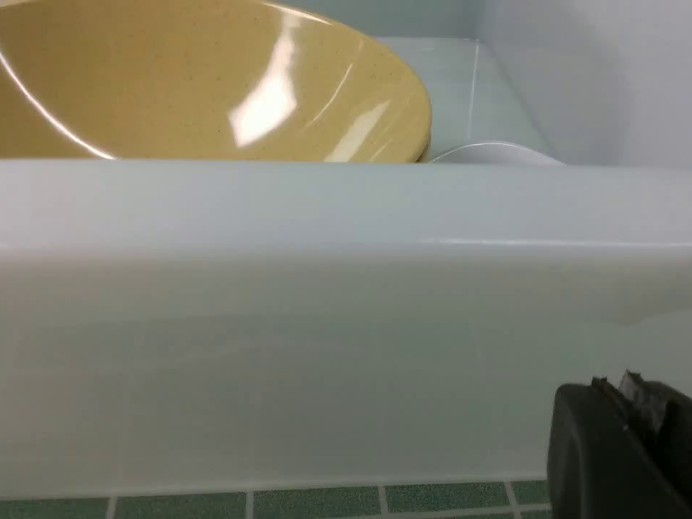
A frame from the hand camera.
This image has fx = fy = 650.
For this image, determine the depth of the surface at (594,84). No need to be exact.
Roughly 0.38 m.
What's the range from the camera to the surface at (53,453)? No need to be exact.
It's about 0.20 m away.
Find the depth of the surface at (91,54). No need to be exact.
0.33 m or so.
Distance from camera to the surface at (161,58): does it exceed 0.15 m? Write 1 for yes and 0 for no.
1
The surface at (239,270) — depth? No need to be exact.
Approximately 0.13 m.
